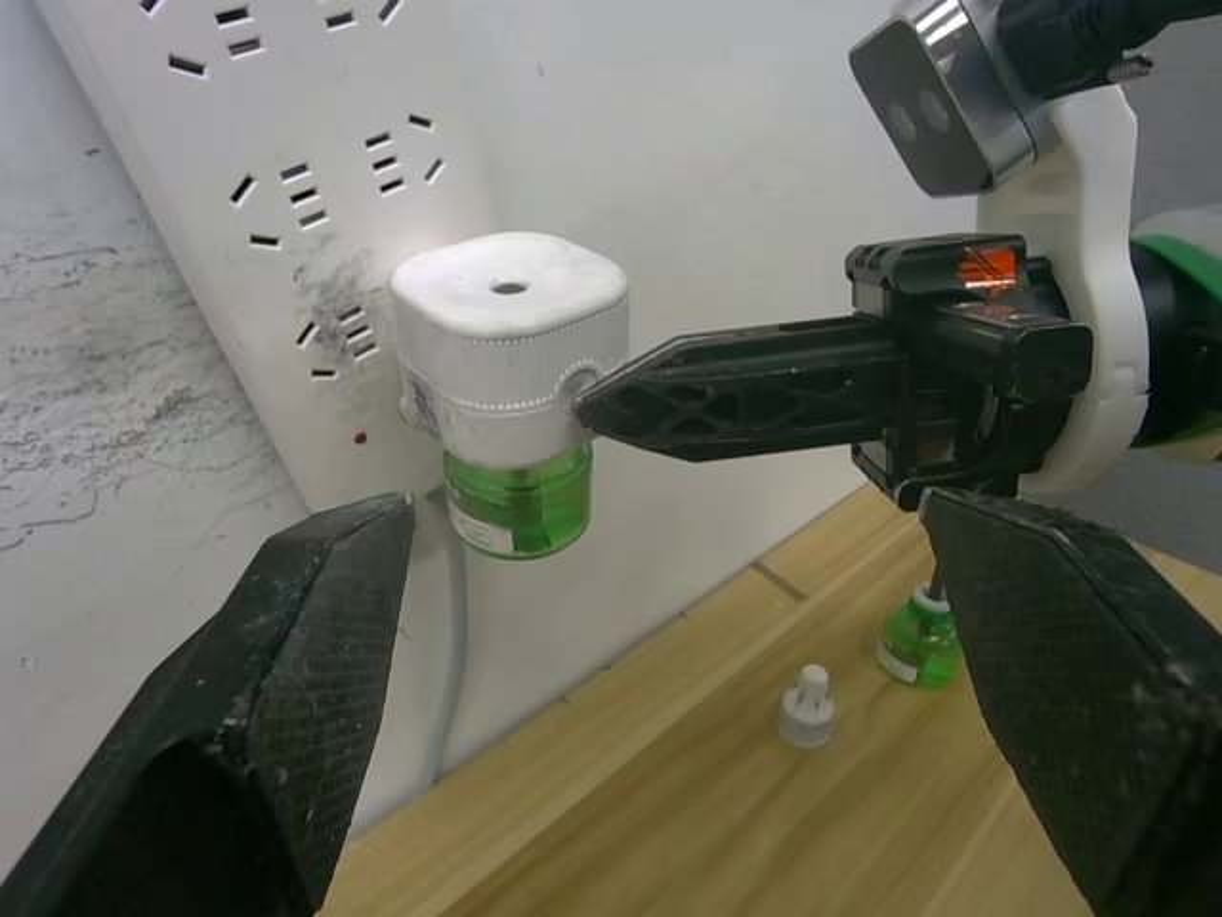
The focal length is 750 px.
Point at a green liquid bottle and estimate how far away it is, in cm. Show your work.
Location: (520, 501)
Edges: (451, 506), (588, 500)
Apparent size = sqrt((588 - 451)^2 + (506 - 500)^2) = 137 px
Real size: about 3.6 cm
Distance from the camera = focal length * real size / apparent size = 750 * 3.6 / 137 = 19.7 cm
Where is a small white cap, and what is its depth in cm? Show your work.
Location: (806, 705)
Edges: (779, 706), (835, 706)
Apparent size = 835 - 779 = 56 px
Real size: about 2.7 cm
Distance from the camera = focal length * real size / apparent size = 750 * 2.7 / 56 = 36.2 cm
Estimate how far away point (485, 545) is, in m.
0.202
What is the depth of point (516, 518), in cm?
19.3
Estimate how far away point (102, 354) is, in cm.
18.8
